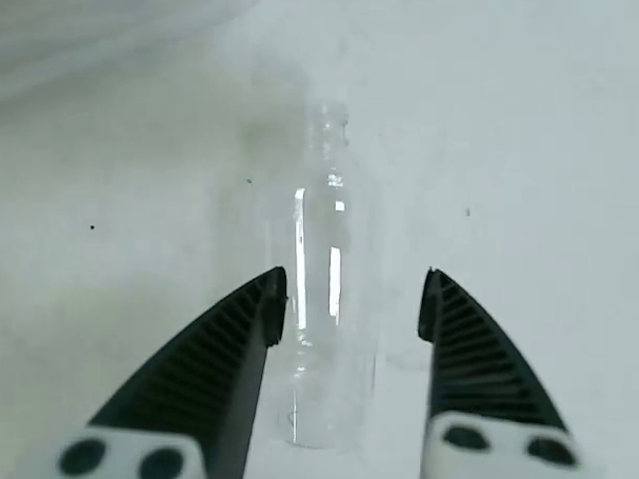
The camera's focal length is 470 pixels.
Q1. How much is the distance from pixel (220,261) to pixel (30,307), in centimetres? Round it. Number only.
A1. 7

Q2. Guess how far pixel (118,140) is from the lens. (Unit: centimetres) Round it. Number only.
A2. 16

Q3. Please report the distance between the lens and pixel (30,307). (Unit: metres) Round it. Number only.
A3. 0.17

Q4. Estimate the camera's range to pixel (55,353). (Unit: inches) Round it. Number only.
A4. 7

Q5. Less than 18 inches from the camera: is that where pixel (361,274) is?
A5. Yep.

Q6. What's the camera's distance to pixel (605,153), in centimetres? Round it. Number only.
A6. 19

